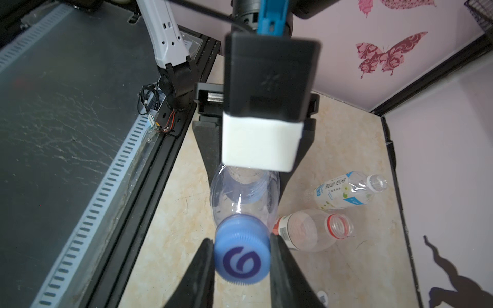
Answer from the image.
In the real world, how wide is the cap at (242, 245)? [m] I'd say 0.027 metres.
What depth would a depth sensor at the camera report for the cap at (242, 245)? [m] Depth: 0.084 metres.
Estimate depth: the taller white-green-labelled bottle at (348, 190). [m] The camera is 0.337 metres from the taller white-green-labelled bottle at (348, 190).
How far apart are the taller white-green-labelled bottle at (348, 190) and the cap at (242, 245) in real space, point to point? [m] The distance is about 0.331 metres.
